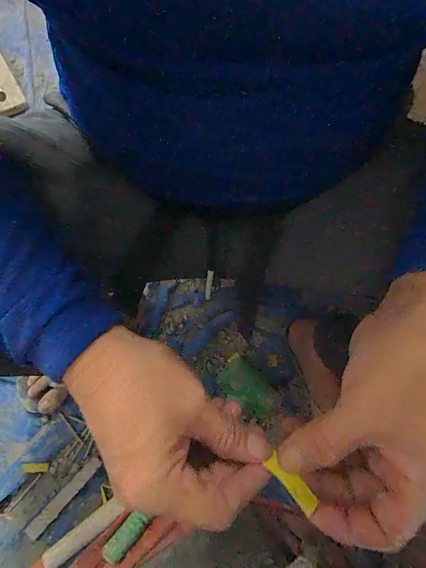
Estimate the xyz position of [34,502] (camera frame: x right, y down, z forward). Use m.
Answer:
(-0.297, 0.363, 0.549)

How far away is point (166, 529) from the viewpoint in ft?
1.636

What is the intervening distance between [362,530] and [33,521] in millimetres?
573

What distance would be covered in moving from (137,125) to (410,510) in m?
0.329

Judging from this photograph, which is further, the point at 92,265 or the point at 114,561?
the point at 114,561

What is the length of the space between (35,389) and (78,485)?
0.179 metres

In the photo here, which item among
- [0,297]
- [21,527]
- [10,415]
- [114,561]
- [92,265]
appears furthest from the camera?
[10,415]

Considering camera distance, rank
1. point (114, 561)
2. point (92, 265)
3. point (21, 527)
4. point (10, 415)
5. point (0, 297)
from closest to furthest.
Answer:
1. point (0, 297)
2. point (92, 265)
3. point (114, 561)
4. point (21, 527)
5. point (10, 415)

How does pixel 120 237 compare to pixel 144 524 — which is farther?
pixel 144 524

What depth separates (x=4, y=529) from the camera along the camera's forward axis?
53.5cm

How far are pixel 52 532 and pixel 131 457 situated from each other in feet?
1.720

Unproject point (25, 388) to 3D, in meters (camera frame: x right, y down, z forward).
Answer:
(-0.336, 0.188, 0.592)

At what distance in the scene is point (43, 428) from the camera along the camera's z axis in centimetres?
58.7

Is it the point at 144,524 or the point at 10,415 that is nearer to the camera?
the point at 144,524

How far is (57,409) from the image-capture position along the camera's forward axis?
59.3cm

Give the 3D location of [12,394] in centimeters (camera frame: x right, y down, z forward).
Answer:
(-36.7, 20.2, 60.4)

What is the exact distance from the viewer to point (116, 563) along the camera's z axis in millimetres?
480

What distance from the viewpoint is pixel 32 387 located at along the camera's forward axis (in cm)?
58.8

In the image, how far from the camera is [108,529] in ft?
1.674

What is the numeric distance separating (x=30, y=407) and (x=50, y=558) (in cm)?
23.0

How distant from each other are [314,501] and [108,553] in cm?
45.3

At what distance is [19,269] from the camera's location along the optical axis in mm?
268

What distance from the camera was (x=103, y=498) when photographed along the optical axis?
0.541m
